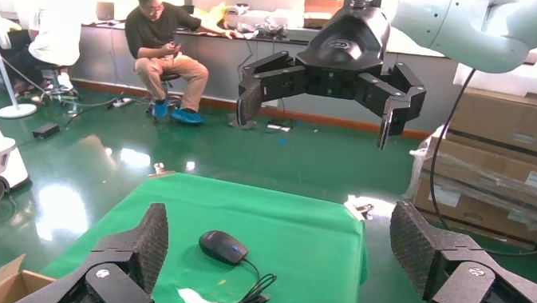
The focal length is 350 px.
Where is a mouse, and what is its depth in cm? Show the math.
Location: (221, 246)
Endpoints: (201, 236), (243, 257)
Apparent size = √((243 - 201)² + (257 - 236)²) = 47 px
Real size ≈ 9.7 cm
Distance = focal length · real size / apparent size = 350 · 9.7 / 47 = 72.2 cm
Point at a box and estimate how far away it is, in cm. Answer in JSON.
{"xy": [533, 129], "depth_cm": 161.6}
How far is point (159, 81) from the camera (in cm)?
294.6
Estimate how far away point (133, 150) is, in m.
2.700
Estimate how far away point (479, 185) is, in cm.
180.4
